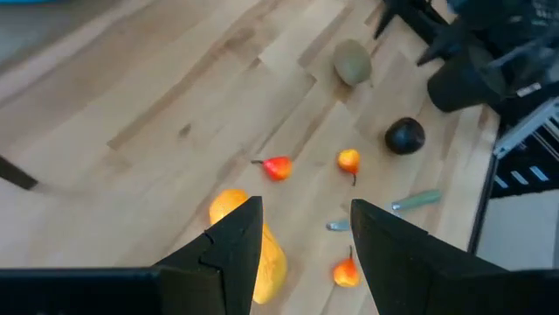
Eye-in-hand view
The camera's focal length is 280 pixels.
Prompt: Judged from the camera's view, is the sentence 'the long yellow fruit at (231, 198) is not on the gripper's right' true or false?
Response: True.

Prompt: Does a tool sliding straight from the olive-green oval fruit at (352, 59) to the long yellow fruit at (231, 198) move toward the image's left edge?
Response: Yes.

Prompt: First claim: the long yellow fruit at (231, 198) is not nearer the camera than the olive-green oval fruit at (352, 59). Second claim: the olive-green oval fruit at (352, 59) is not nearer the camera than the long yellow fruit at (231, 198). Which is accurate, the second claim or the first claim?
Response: The second claim.

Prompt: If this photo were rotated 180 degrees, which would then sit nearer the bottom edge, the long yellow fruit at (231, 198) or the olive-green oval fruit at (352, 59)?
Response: The olive-green oval fruit.

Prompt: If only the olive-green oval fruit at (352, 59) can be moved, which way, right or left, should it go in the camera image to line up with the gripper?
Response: Left.

